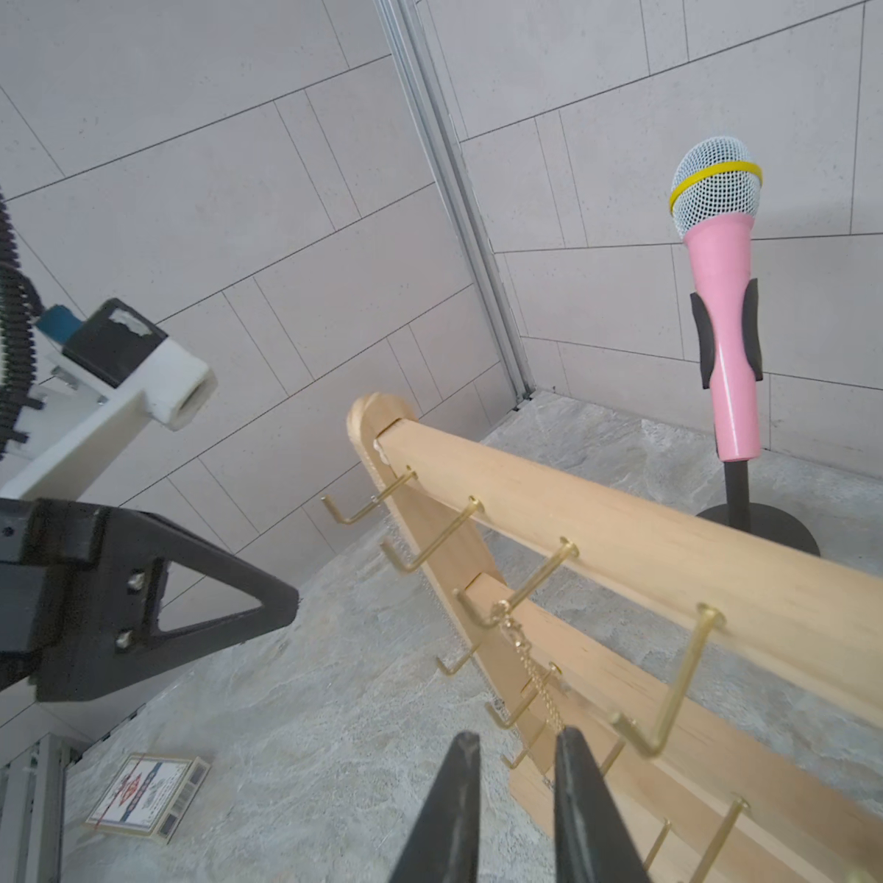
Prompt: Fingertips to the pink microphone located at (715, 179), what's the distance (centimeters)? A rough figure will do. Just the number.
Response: 29

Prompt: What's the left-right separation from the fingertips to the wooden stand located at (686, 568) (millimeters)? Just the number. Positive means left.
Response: -36

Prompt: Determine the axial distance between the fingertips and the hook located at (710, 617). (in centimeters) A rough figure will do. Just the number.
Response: 2

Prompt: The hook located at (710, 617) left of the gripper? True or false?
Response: false

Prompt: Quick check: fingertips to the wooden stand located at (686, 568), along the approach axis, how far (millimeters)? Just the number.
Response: 25

